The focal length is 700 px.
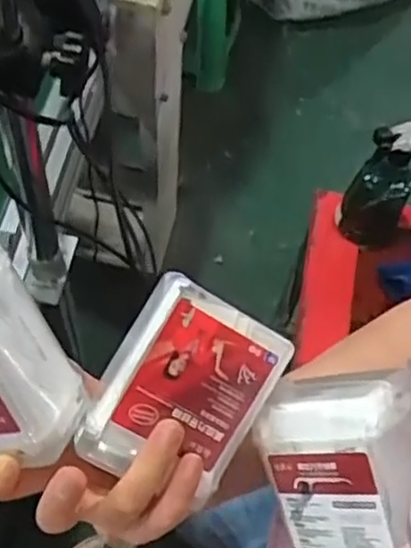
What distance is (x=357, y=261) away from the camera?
3.060 feet

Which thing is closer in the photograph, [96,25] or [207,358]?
[207,358]

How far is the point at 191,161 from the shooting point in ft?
4.922

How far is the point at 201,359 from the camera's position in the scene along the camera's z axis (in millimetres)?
348

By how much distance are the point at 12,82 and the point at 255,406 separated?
10.84 inches

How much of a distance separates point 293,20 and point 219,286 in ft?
2.098

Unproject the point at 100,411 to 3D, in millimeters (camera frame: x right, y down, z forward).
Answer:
(-54, 70, 346)

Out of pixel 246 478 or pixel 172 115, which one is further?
pixel 172 115

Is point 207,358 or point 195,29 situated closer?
point 207,358

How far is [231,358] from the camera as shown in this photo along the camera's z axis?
1.154ft

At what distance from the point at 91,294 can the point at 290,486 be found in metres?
1.086

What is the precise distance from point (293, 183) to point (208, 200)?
335 mm

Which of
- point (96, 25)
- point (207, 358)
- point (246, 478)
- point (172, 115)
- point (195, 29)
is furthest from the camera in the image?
point (195, 29)

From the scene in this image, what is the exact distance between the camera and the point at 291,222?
144.0 centimetres

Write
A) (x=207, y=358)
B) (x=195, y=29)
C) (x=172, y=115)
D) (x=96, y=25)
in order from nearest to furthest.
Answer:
(x=207, y=358) → (x=96, y=25) → (x=172, y=115) → (x=195, y=29)

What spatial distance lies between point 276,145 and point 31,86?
129.2 centimetres

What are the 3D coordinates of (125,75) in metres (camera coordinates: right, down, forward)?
(-0.113, -0.270, 1.013)

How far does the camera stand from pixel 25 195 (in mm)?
592

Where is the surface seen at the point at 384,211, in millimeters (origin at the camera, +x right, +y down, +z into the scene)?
(233, -77, 938)

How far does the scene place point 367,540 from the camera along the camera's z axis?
13.36 inches

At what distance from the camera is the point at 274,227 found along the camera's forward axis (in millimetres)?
1445

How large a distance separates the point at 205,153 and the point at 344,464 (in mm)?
1263

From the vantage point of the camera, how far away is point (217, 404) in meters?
0.351
